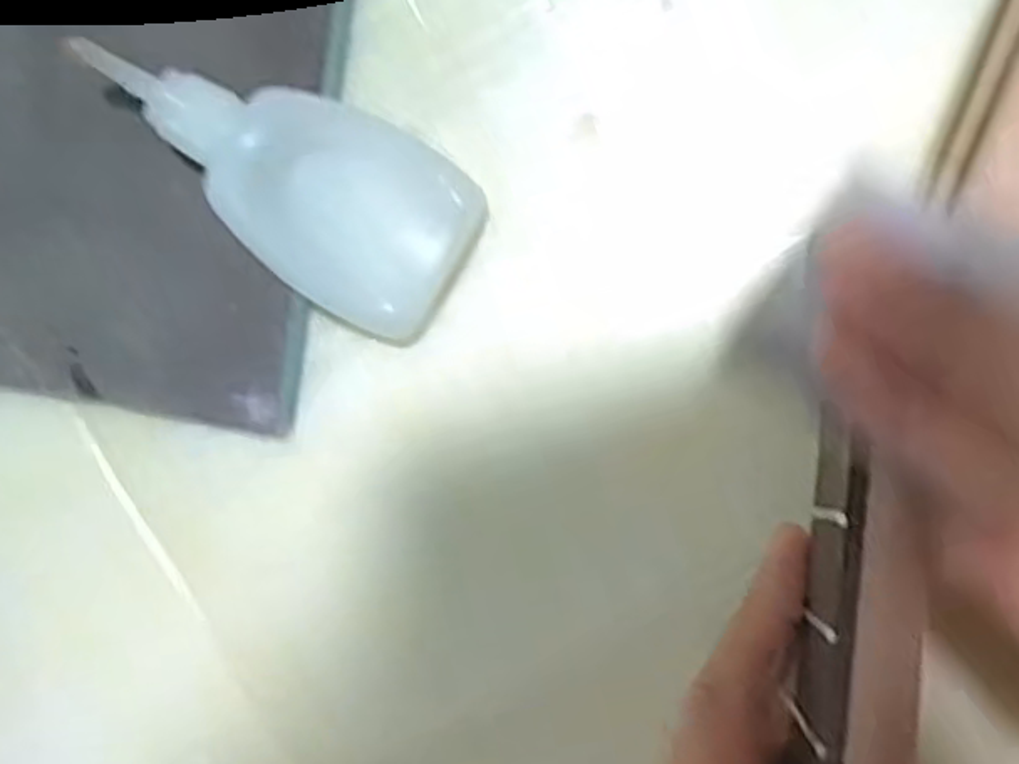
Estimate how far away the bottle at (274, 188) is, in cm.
23.0
